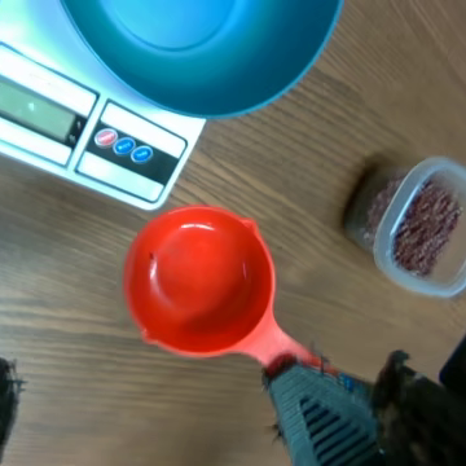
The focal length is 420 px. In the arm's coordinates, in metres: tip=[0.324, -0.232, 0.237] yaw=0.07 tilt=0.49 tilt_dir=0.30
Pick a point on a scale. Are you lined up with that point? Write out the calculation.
Scale: pixel (48, 110)
Where the gripper would land: (41, 176)
Gap right in the image ≈ 0.006 m
Gap up in the image ≈ 0.046 m
Image right, in the arm's axes = (cos(yaw), sin(yaw)) = (cos(0.07), sin(0.07)) = (0.998, 0.070)
Image up, in the arm's axes = (-sin(yaw), cos(yaw)) = (-0.070, 0.998)
Move = gap right × image right + gap up × image up = 0.006 × (0.998, 0.070) + 0.046 × (-0.070, 0.998) = (0.003, 0.046) m
Target = tip + move = (0.324, -0.232) + (0.003, 0.046) = (0.327, -0.186) m
Length of the move = √(0.003² + 0.046²) = 0.046 m
Lined up (within 0.02 m)? 0.046 ≥ 0.02, so no
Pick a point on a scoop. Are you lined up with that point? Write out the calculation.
Scoop: pixel (197, 264)
Where the gripper would land: (41, 176)
Gap right in the image ≈ 0.040 m
Gap up in the image ≈ -0.011 m
Image right, in the arm's axes = (cos(yaw), sin(yaw)) = (cos(0.07), sin(0.07)) = (0.998, 0.070)
Image up, in the arm's axes = (-sin(yaw), cos(yaw)) = (-0.070, 0.998)
Move = gap right × image right + gap up × image up = 0.040 × (0.998, 0.070) + (-0.011) × (-0.070, 0.998) = (0.041, -0.008) m
Target = tip + move = (0.324, -0.232) + (0.041, -0.008) = (0.365, -0.240) m
Length of the move = √(0.041² + (-0.008)²) = 0.042 m
Lined up (within 0.02 m)? 0.042 ≥ 0.02, so no
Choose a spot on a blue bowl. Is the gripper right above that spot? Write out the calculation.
Blue bowl: pixel (212, 56)
Where the gripper would land: (41, 176)
Gap right in the image ≈ 0.111 m
Gap up in the image ≈ 0.079 m
Image right, in the arm's axes = (cos(yaw), sin(yaw)) = (cos(0.07), sin(0.07)) = (0.998, 0.070)
Image up, in the arm's axes = (-sin(yaw), cos(yaw)) = (-0.070, 0.998)
Move = gap right × image right + gap up × image up = 0.111 × (0.998, 0.070) + 0.079 × (-0.070, 0.998) = (0.105, 0.087) m
Target = tip + move = (0.324, -0.232) + (0.105, 0.087) = (0.429, -0.145) m
Length of the move = √(0.105² + 0.087²) = 0.136 m
Lined up (within 0.02 m)? 0.136 ≥ 0.02, so no
